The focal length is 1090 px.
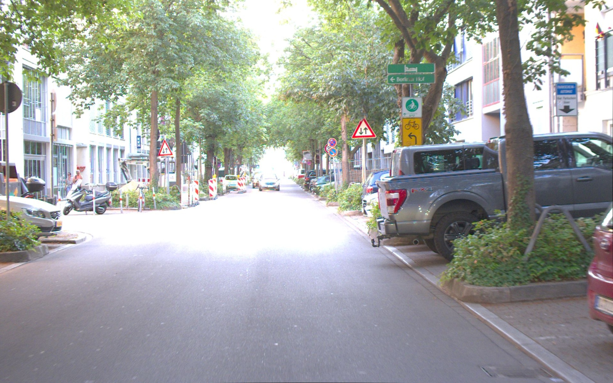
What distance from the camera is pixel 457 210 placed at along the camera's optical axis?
17.8 metres

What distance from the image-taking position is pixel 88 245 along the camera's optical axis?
2298 cm

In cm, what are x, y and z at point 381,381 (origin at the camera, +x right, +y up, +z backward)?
(56, -141, -801)

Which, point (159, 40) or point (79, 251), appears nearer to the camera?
point (79, 251)

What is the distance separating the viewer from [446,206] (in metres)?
17.5

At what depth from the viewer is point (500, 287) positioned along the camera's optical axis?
12.5m

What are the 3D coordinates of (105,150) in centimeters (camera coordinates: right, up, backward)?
(-1246, 232, -6851)

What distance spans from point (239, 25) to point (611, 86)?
2177 cm

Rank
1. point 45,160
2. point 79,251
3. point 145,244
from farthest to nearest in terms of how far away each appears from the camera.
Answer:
point 45,160 → point 145,244 → point 79,251

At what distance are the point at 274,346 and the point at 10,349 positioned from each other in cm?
234

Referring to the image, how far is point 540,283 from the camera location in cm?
1264

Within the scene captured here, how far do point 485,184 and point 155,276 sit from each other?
548 cm

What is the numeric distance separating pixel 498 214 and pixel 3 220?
8884 millimetres

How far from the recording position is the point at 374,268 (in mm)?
17359

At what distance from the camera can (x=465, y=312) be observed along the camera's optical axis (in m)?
12.2

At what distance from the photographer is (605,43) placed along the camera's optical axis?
3016 centimetres

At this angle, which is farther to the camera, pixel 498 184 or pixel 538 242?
pixel 498 184

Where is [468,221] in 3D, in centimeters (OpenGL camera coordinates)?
(262, -53, -1744)

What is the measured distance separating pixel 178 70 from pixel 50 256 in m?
30.4

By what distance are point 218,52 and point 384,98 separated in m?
11.0

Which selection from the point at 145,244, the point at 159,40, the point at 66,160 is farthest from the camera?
the point at 66,160

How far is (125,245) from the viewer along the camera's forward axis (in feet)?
74.9

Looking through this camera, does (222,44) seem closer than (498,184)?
No
